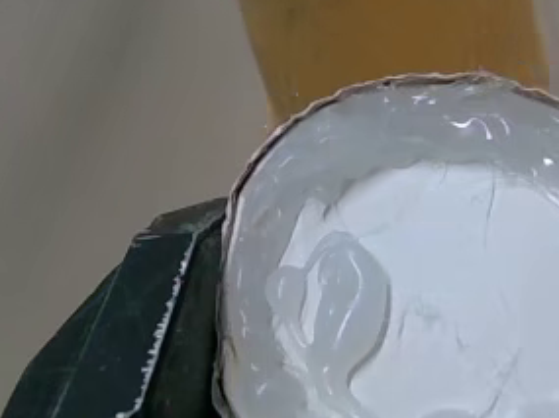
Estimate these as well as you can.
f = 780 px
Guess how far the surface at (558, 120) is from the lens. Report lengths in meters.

0.087

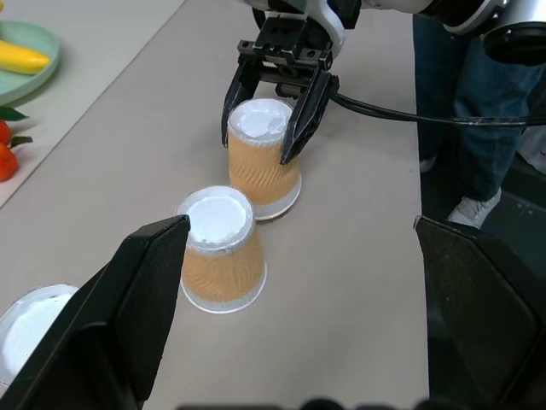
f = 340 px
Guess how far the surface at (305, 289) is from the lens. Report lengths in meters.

0.271

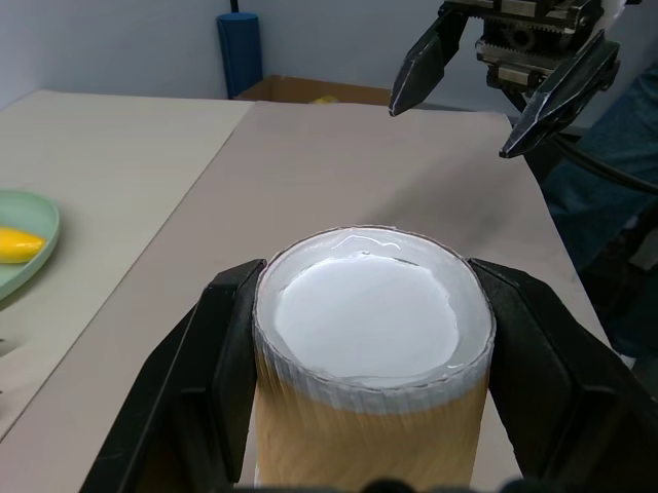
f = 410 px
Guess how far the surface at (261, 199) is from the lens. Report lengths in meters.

0.447

